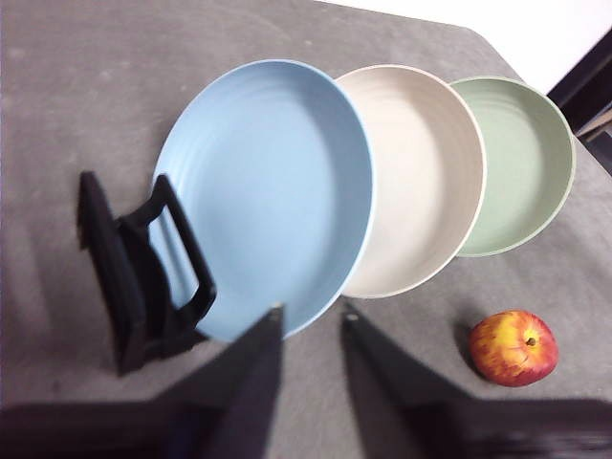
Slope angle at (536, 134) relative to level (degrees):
79
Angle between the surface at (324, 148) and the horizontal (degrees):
75
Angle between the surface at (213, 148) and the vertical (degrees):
33
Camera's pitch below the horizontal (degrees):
46
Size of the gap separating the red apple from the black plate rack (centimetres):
26.0
